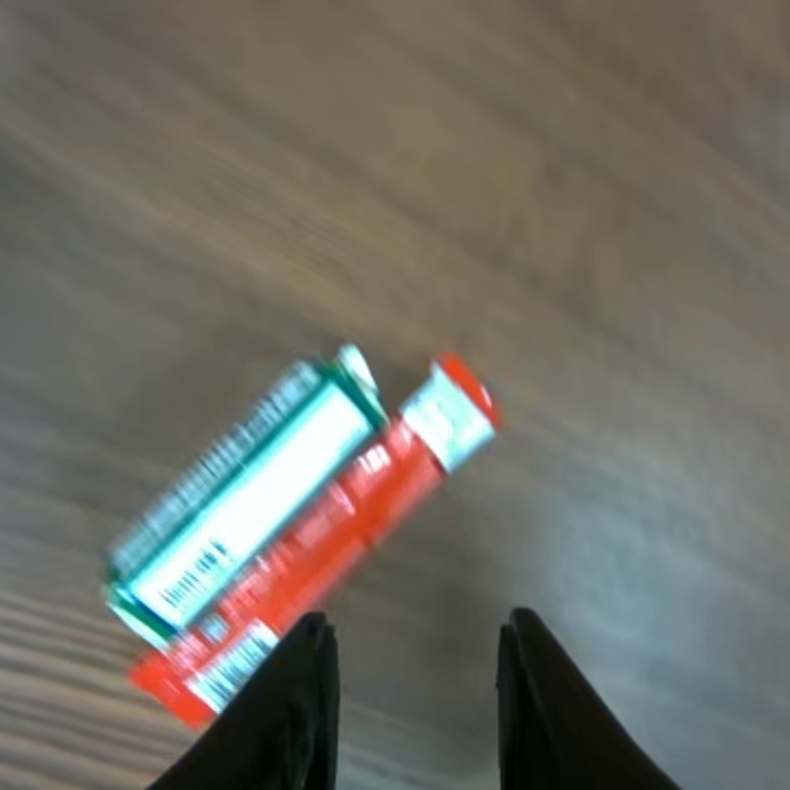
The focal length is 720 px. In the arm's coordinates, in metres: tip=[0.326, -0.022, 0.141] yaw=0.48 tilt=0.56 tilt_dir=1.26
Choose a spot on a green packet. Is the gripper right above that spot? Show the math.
Green packet: at (209, 525)
Spot straight below the gripper: (248, 481)
Offset right in the picture ≈ -0.012 m
Offset up in the picture ≈ -0.012 m
Picture right, in the arm's axes = (cos(yaw), sin(yaw)) = (cos(0.48), sin(0.48)) = (0.887, 0.462)
Picture up, in the arm's axes = (-sin(yaw), cos(yaw)) = (-0.462, 0.887)
Move = offset right × picture right + offset up × picture up = -0.012 × (0.887, 0.462) + (-0.012) × (-0.462, 0.887) = (-0.005, -0.016) m
Goal = tip + move = (0.326, -0.022) + (-0.005, -0.016) = (0.321, -0.038) m
Distance to move = √((-0.005)² + (-0.016)²) = 0.017 m
Lined up (within 0.02 m)? 0.017 < 0.02, so yes
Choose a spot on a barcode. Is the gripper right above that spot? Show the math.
Barcode: at (209, 681)
Spot straight below the gripper: (248, 481)
Offset right in the picture ≈ -0.009 m
Offset up in the picture ≈ -0.071 m
Picture right, in the arm's axes = (cos(yaw), sin(yaw)) = (cos(0.48), sin(0.48)) = (0.887, 0.462)
Picture up, in the arm's axes = (-sin(yaw), cos(yaw)) = (-0.462, 0.887)
Move = offset right × picture right + offset up × picture up = -0.009 × (0.887, 0.462) + (-0.071) × (-0.462, 0.887) = (0.025, -0.067) m
Goal = tip + move = (0.326, -0.022) + (0.025, -0.067) = (0.351, -0.089) m
Distance to move = √(0.025² + (-0.067)²) = 0.072 m
Lined up (within 0.02 m)? 0.072 ≥ 0.02, so no
